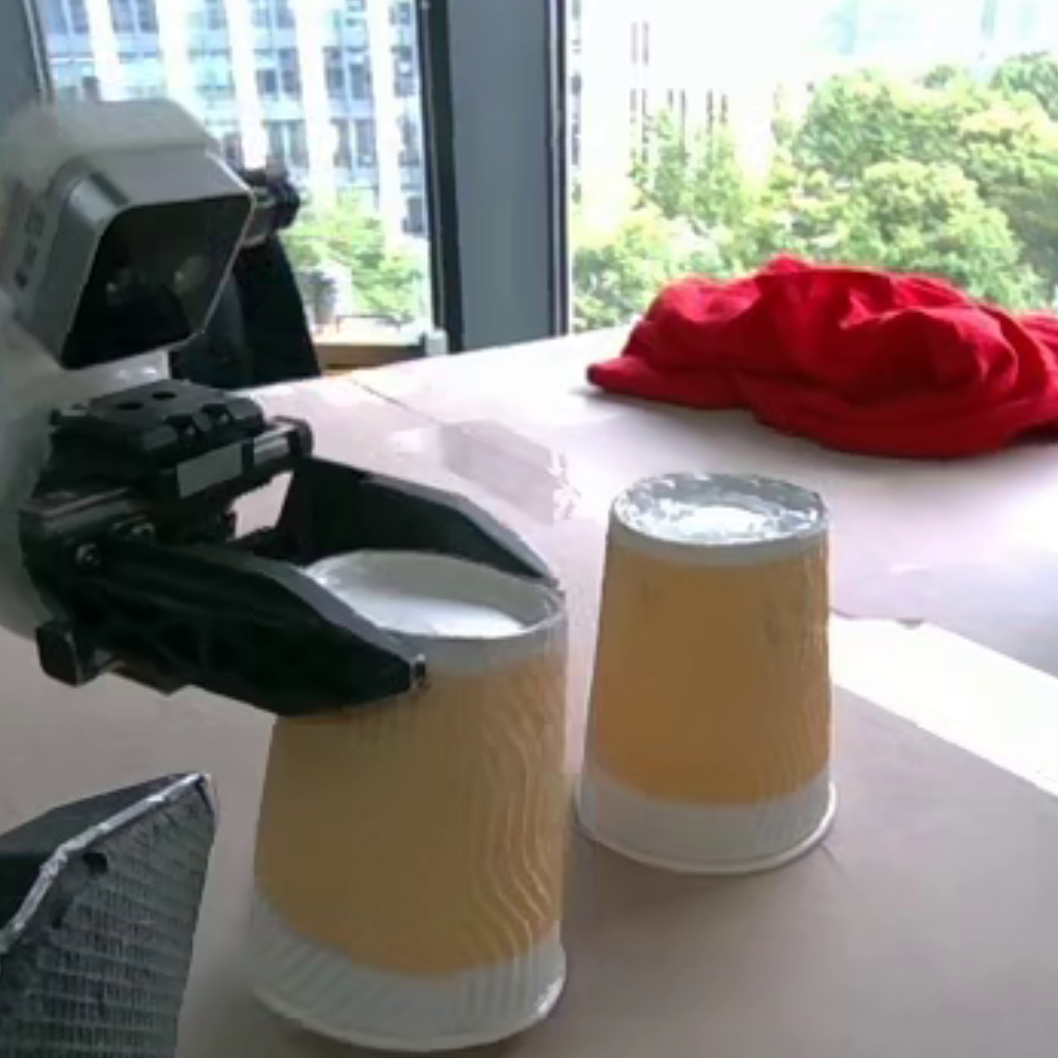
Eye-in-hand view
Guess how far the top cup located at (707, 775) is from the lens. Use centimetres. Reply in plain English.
The depth is 29.7 cm.

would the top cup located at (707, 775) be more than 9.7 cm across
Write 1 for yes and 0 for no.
0

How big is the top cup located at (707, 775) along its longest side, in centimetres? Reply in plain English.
around 10.0 cm

